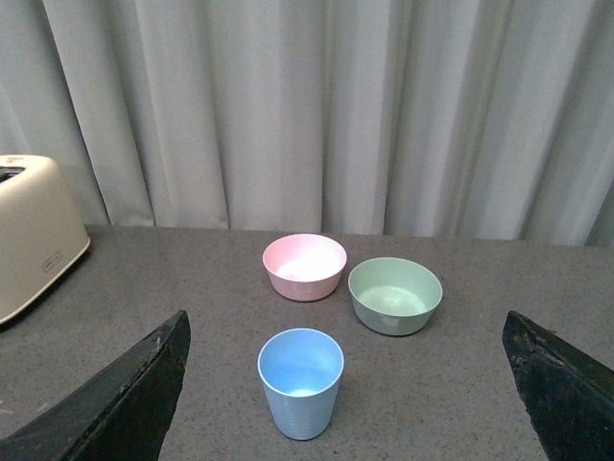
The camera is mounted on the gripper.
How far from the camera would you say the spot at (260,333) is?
Close to 18.9 inches.
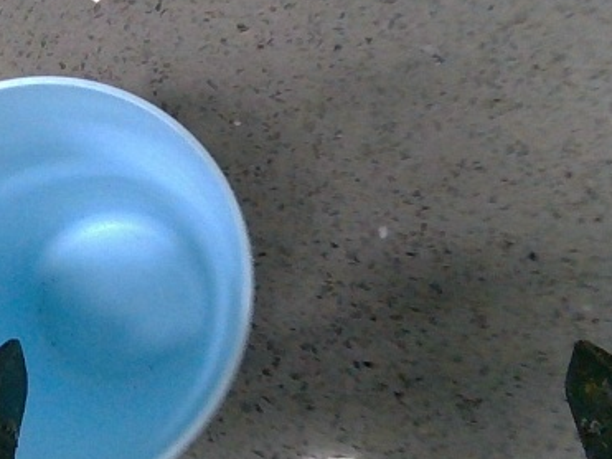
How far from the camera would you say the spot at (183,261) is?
Close to 7.5 inches.
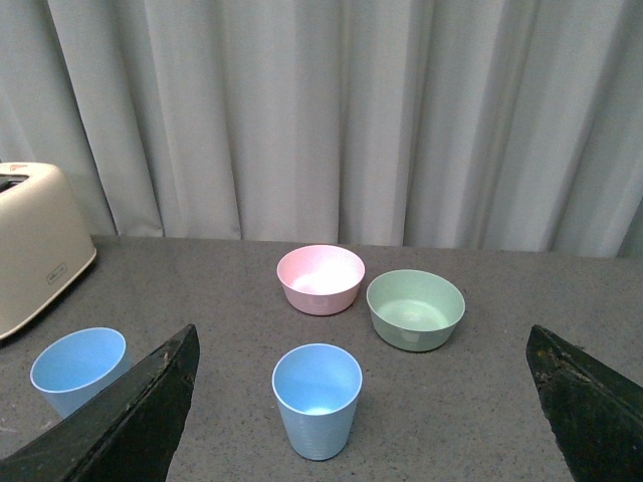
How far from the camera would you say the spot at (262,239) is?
Close to 28.5 inches.
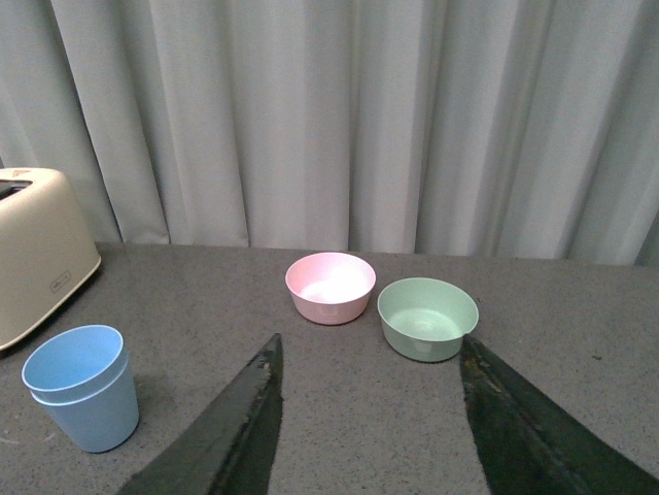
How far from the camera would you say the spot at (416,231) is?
Close to 27.8 inches.
